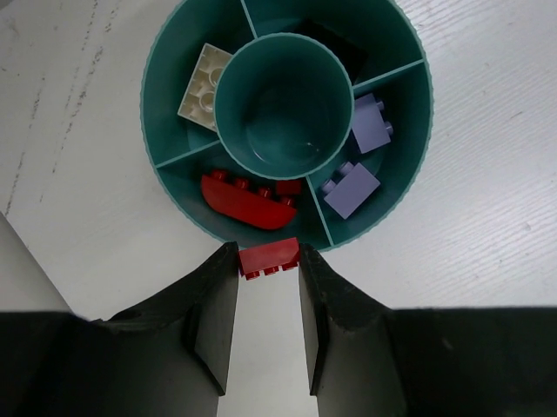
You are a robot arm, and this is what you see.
What distance is the red lego @ 265,258 from the camera at? Answer: 5.3 in
